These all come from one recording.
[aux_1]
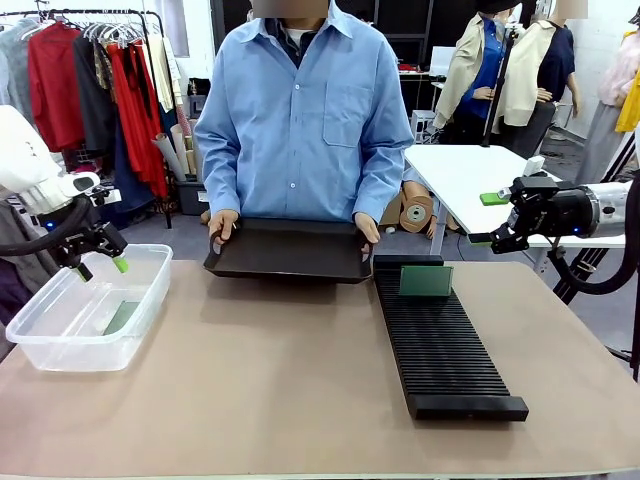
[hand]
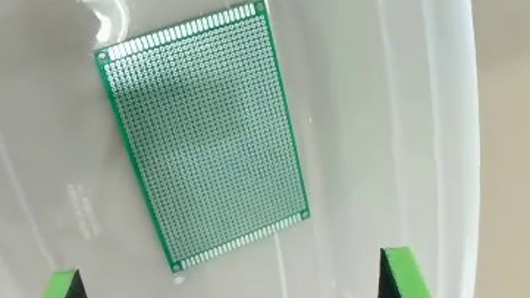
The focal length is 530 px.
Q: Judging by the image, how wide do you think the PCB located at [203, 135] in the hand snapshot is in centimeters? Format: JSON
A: {"answer_cm": 8.0}
